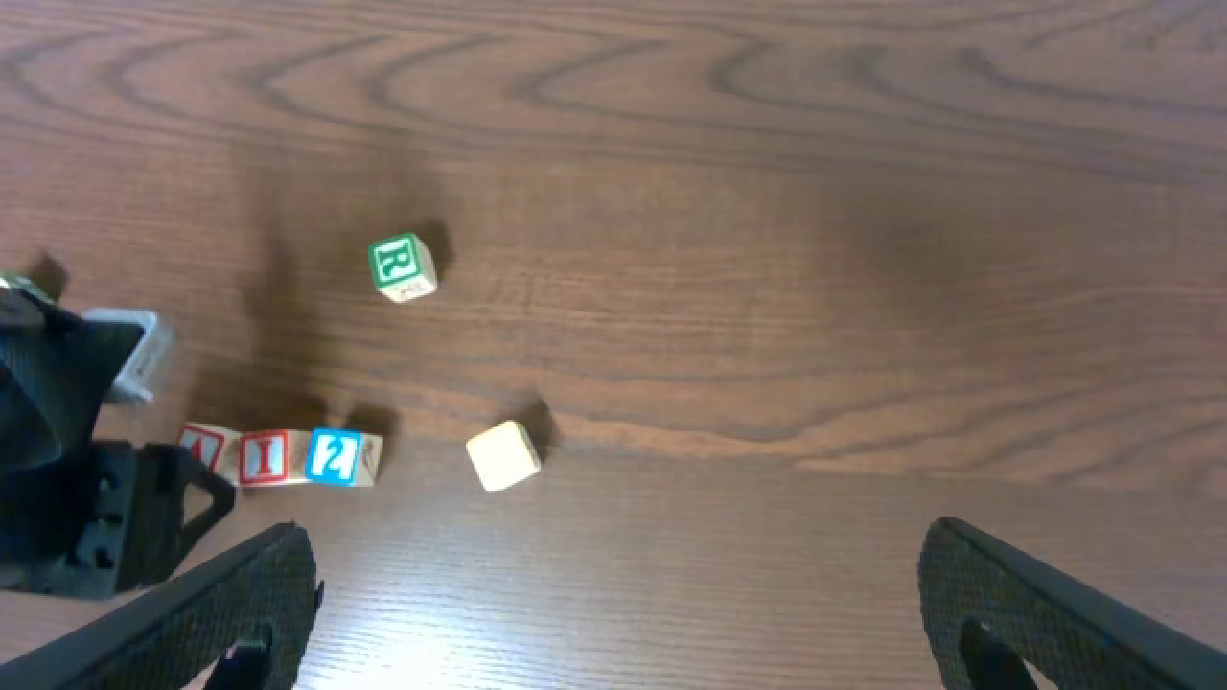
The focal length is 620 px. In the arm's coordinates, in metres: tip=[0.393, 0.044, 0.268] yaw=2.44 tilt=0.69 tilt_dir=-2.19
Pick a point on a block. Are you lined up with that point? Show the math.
Block: pixel (505, 459)
Going straight down, the gripper lands at: (641, 523)
Gap right in the image ≈ -0.075 m
Gap up in the image ≈ 0.035 m
Image right, in the arm's axes = (cos(yaw), sin(yaw)) = (cos(2.44), sin(2.44)) = (-0.764, 0.645)
Image up, in the arm's axes = (-sin(yaw), cos(yaw)) = (-0.645, -0.764)
Move = gap right * image right + gap up * image up = -0.075 * (-0.764, 0.645) + 0.035 * (-0.645, -0.764) = (0.035, -0.075) m
Goal = tip + move = (0.393, 0.044) + (0.035, -0.075) = (0.428, -0.031) m
Length of the move = sqrt(0.035^2 + (-0.075)^2) = 0.083 m
Lined up (within 0.02 m)? 0.083 >= 0.02, so no
